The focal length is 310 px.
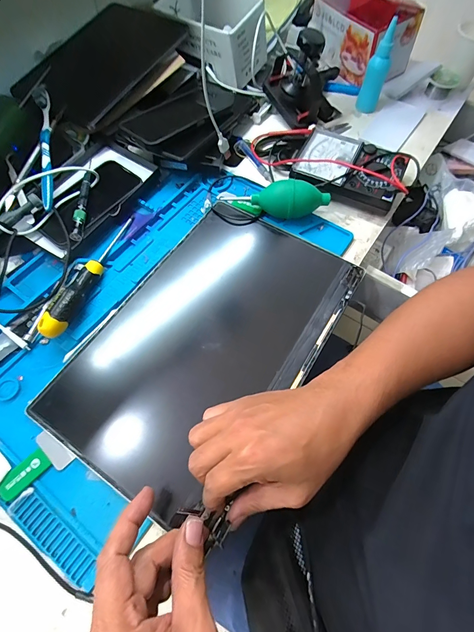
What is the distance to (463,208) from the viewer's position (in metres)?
0.509

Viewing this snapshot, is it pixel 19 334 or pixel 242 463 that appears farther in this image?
pixel 19 334

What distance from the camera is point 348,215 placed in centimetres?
45.3

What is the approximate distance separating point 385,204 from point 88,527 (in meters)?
0.501

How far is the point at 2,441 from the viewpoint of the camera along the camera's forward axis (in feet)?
1.039

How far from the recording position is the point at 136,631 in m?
0.188

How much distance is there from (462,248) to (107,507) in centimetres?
61.7

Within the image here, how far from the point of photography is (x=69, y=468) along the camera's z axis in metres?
0.306

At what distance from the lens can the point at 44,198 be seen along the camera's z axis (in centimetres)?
40.9

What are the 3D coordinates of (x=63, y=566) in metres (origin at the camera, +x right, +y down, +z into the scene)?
(-0.150, 0.218, 0.273)

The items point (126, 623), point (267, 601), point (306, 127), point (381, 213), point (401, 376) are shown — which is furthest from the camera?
point (306, 127)

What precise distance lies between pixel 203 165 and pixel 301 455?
1.367 ft

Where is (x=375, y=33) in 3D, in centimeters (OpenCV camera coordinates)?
(23.7, -48.3, 53.6)

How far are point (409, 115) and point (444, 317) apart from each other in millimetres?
462

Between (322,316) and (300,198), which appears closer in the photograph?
(322,316)

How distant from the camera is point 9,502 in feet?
0.950

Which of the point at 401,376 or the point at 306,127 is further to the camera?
the point at 306,127

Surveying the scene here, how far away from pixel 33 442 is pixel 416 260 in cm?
53.2

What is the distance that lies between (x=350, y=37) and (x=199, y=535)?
780 mm

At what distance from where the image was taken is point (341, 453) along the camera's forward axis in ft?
0.796

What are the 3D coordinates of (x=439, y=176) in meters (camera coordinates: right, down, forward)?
(0.359, -0.247, 0.556)

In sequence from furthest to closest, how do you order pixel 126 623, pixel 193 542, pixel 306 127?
1. pixel 306 127
2. pixel 193 542
3. pixel 126 623

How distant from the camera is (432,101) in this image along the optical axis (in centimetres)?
56.2
